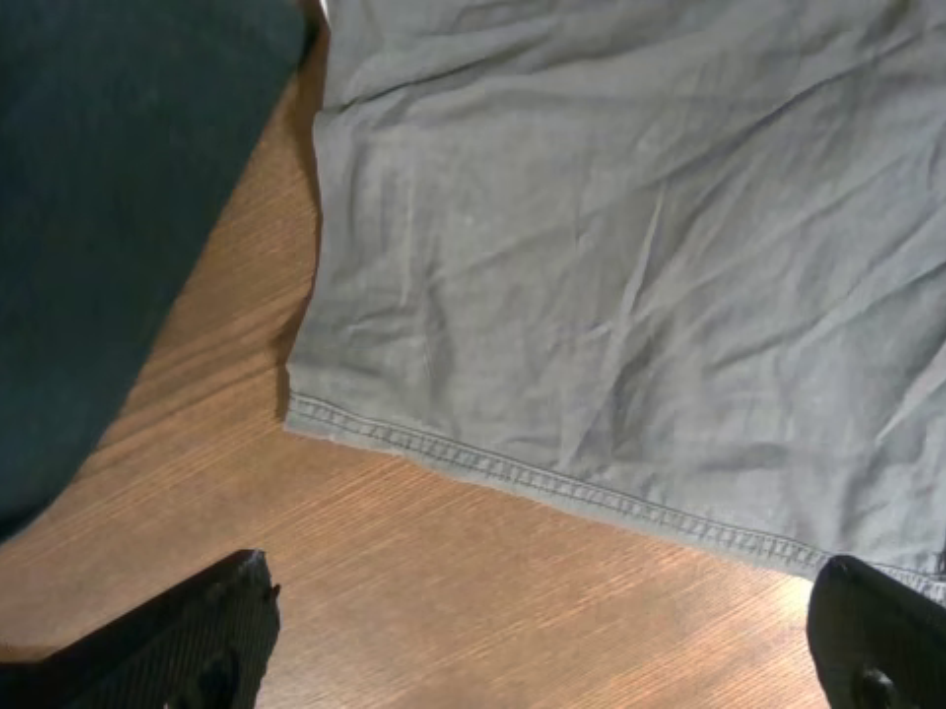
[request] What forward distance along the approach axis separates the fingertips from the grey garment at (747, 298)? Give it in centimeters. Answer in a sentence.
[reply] In the gripper's forward direction, the gap from the tips to the grey garment at (747, 298) measures 21.0 cm.
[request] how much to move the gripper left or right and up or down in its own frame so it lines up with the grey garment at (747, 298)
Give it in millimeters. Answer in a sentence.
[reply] To line the gripper up with the grey garment at (747, 298) in its own frame, it should move 94 mm to the right and 29 mm down.
